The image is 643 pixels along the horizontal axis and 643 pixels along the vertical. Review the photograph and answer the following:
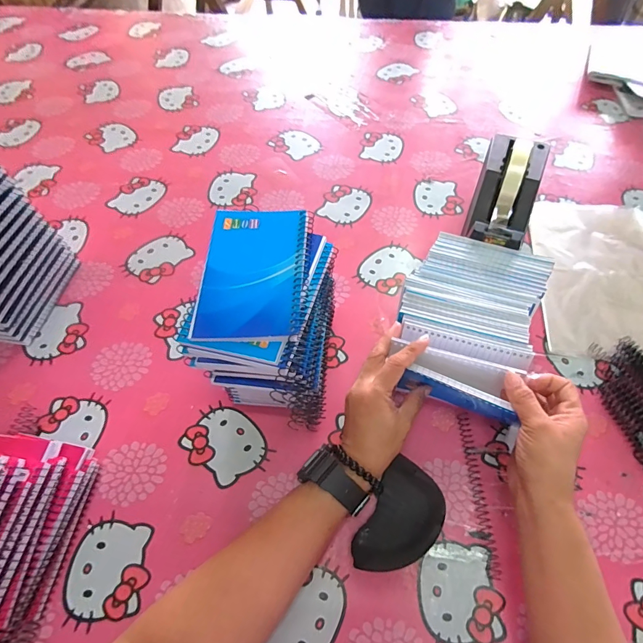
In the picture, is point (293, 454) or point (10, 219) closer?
point (293, 454)

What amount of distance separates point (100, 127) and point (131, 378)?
52.6 centimetres

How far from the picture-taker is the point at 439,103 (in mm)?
737

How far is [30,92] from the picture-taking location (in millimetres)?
839

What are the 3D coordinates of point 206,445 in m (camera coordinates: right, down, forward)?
(-0.119, 0.134, 0.417)

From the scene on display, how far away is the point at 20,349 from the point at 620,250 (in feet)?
2.572

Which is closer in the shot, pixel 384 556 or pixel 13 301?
pixel 384 556

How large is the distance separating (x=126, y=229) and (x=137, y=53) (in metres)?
0.537

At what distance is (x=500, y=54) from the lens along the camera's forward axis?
2.722 feet

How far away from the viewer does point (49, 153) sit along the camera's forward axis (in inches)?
28.65

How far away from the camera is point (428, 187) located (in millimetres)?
607

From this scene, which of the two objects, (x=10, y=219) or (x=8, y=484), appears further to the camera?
(x=10, y=219)

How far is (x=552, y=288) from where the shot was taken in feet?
1.581

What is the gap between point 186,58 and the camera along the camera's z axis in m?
0.883

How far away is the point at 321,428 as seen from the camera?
40.7 cm

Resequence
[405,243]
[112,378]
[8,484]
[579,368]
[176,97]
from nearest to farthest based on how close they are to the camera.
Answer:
1. [8,484]
2. [579,368]
3. [112,378]
4. [405,243]
5. [176,97]

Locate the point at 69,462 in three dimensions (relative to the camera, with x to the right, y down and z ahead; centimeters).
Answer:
(-23.6, 13.7, 38.5)

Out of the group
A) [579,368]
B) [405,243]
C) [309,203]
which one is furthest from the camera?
[309,203]

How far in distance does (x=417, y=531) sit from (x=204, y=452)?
0.230 meters

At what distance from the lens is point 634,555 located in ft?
1.035

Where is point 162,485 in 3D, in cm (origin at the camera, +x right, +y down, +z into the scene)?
(-15.8, 16.9, 40.0)

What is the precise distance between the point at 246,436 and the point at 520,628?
0.310 meters

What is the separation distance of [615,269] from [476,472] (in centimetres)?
34.7
